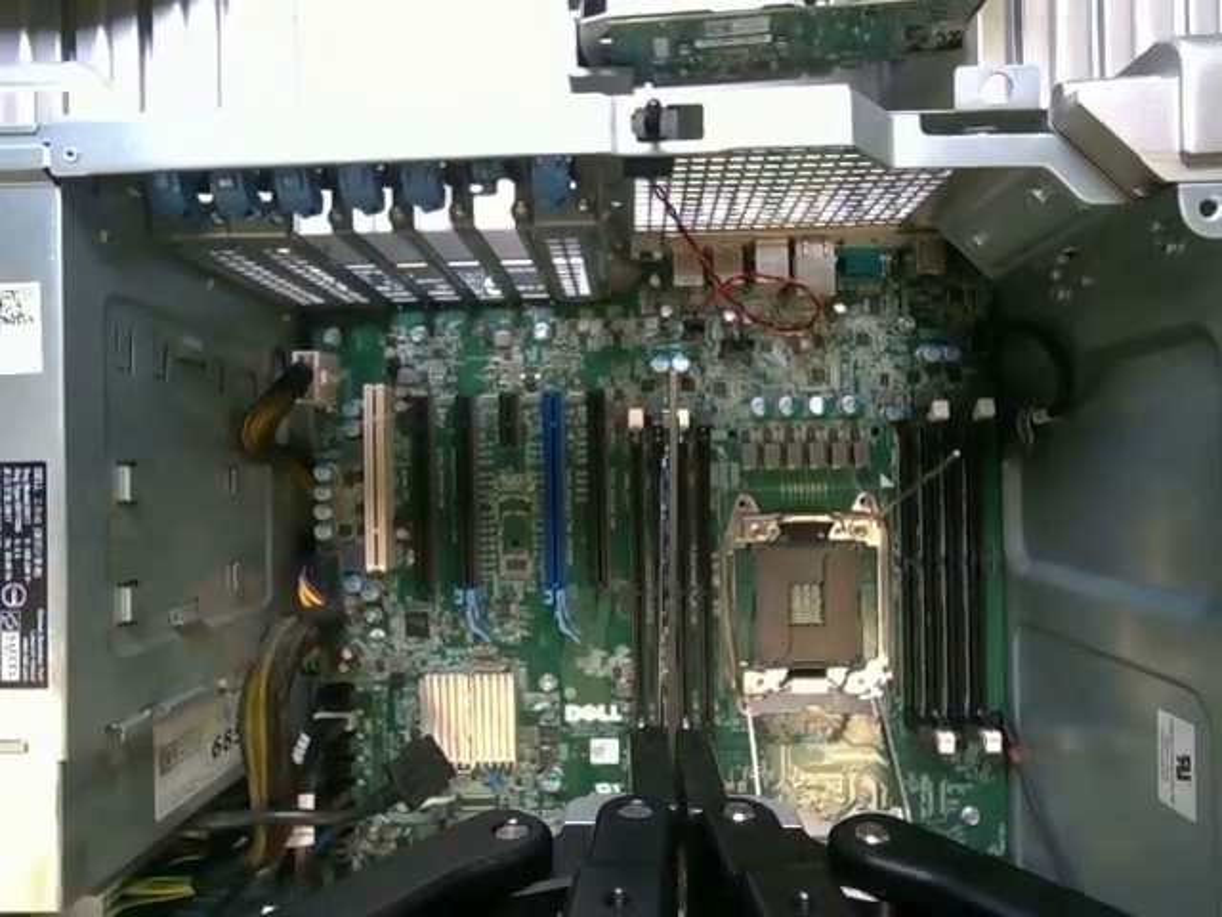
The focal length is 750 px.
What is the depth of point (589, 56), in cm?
32.6
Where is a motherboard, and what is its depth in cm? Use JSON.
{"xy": [659, 507], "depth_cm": 35.1}
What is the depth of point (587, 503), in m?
0.35
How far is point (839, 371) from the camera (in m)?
0.35
